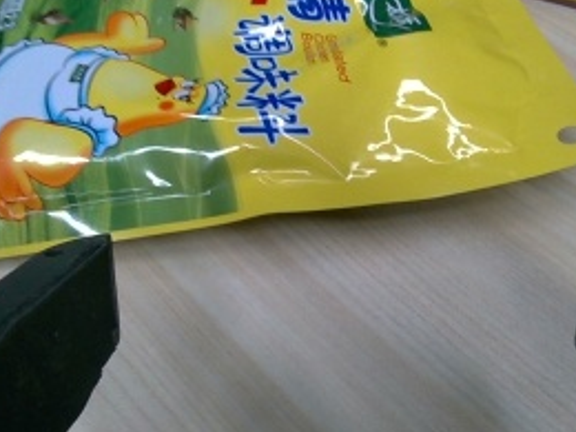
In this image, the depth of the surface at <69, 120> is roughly 0.144 m.
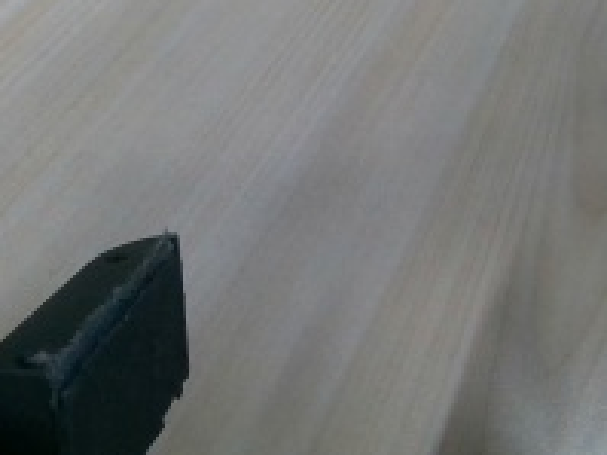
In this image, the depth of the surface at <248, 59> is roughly 0.176 m.
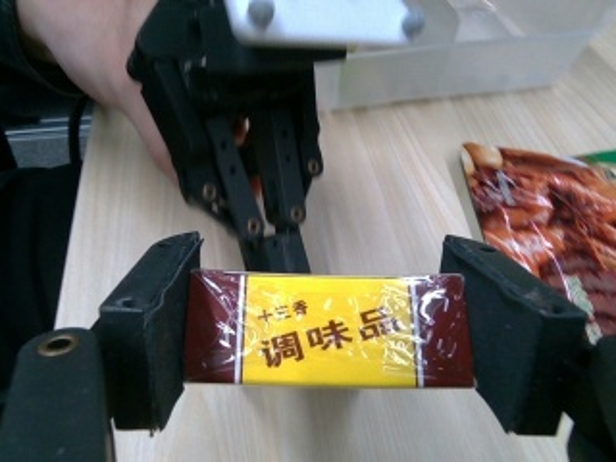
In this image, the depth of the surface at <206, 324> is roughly 0.083 m.
